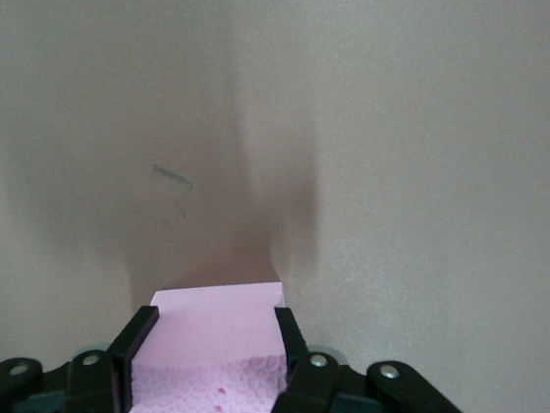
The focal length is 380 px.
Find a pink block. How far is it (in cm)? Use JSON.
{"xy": [210, 363], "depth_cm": 11.7}
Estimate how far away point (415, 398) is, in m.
0.10
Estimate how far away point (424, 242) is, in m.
0.17
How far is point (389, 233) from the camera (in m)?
0.17
